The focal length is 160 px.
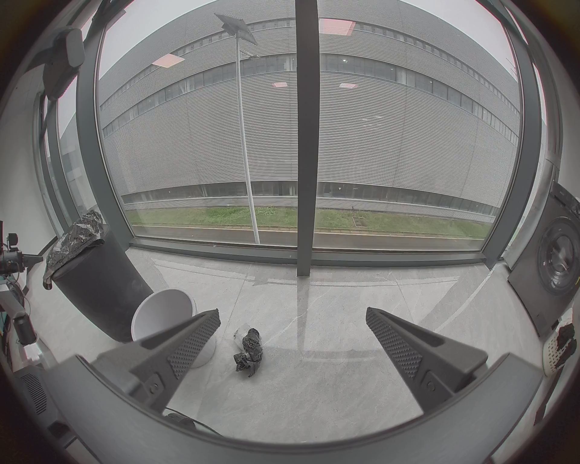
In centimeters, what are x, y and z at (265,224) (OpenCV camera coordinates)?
(-12.8, -4.7, 83.4)

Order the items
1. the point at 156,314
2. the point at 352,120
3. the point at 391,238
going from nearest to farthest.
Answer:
1. the point at 156,314
2. the point at 352,120
3. the point at 391,238

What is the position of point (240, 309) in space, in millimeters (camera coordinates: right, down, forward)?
(-214, 333, 629)

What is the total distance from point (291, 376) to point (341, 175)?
796 millimetres

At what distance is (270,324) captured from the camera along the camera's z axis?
575 mm

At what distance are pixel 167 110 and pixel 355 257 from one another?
123.2 centimetres

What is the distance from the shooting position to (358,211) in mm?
737

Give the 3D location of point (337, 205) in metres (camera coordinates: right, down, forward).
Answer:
(0.232, -0.133, 0.735)

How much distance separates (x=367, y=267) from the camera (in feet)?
2.642

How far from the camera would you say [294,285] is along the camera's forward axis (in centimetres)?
73.9

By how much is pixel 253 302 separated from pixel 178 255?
653mm

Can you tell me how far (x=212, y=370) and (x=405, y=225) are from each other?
1097 millimetres

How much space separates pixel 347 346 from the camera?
488mm

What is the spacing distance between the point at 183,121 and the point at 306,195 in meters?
0.681

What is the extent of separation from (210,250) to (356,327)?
33.99 inches

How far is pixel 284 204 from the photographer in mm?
762

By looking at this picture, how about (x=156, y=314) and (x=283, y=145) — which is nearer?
(x=156, y=314)

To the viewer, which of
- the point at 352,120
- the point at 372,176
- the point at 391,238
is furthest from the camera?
the point at 391,238

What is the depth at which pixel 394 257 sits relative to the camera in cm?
80.0

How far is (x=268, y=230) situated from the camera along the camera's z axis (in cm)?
84.9

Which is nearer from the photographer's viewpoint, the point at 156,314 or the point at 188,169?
the point at 156,314

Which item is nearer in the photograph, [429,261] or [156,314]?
[156,314]

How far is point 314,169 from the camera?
48.5 centimetres
